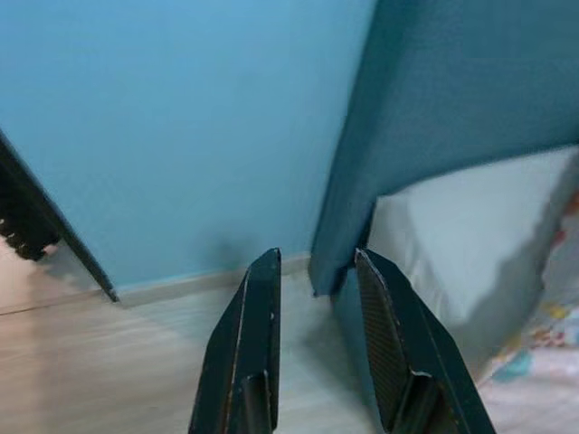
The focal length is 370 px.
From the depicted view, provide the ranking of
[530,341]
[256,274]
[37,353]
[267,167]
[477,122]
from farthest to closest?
[37,353] → [267,167] → [477,122] → [530,341] → [256,274]

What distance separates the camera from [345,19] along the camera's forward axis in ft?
1.35

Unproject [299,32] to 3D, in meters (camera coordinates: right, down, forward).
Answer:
(0.012, -0.202, 0.411)

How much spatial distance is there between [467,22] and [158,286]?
2.377ft

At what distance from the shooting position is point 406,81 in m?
0.38

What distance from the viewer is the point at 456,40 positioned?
352 millimetres

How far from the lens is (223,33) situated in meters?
0.39

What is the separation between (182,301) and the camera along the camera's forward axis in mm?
836

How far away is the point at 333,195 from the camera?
621mm

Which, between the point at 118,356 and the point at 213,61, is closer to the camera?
the point at 213,61

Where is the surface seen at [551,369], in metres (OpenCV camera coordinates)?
(0.265, 0.158, 0.374)

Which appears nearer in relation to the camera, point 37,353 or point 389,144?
point 389,144

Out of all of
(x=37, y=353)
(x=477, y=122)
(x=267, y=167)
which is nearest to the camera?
(x=477, y=122)

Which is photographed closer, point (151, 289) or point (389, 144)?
point (389, 144)

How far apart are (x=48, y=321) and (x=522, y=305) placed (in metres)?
0.86

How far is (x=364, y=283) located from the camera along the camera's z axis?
10.4 centimetres

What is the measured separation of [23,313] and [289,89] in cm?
74.1

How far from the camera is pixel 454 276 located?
435mm

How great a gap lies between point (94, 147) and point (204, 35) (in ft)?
0.66

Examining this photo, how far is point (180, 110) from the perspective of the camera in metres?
0.46

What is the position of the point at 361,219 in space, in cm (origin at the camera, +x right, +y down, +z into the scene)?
(11.6, 1.0, 59.3)

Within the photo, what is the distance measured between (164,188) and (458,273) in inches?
16.49

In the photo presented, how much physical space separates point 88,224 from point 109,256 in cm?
11.9
